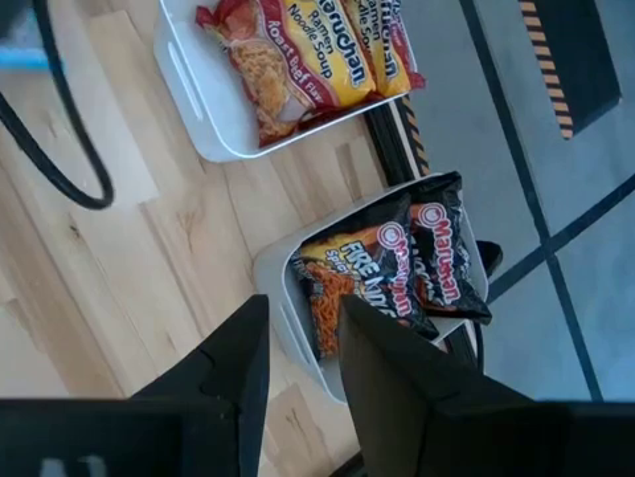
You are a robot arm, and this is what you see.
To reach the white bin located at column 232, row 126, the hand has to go left.
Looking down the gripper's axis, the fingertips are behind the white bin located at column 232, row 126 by 30 cm.
